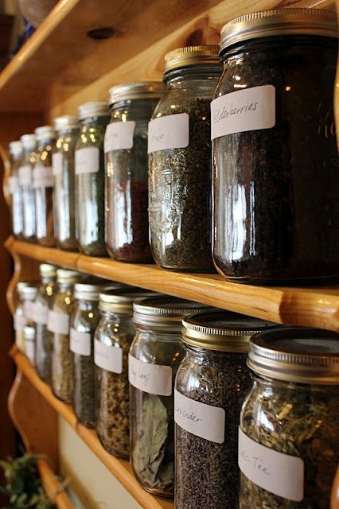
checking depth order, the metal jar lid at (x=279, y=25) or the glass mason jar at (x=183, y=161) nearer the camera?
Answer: metal jar lid
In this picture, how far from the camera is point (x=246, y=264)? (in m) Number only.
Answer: 0.688
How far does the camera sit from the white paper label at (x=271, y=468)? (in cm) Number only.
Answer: 67.2
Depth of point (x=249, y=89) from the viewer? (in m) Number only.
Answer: 0.686
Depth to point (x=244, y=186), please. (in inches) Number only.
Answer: 27.1
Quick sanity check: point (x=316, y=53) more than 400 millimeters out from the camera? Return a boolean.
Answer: true
